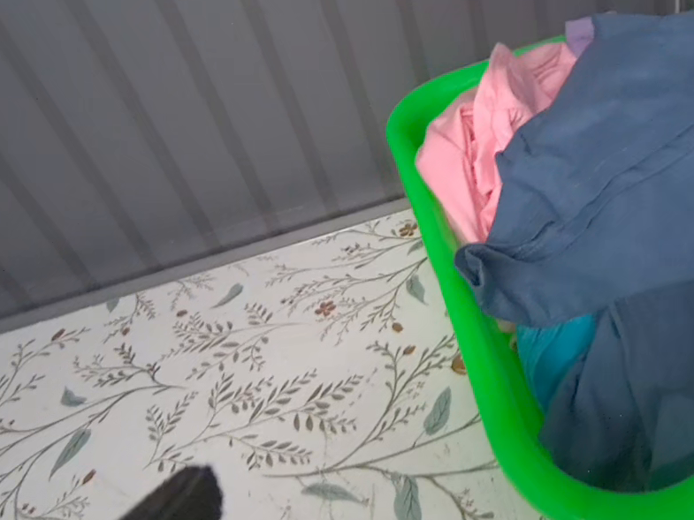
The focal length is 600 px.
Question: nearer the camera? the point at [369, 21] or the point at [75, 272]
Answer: point at [369, 21]

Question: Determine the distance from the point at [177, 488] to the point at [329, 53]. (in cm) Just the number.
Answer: 43.8

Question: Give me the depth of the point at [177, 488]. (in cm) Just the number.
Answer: 10.2

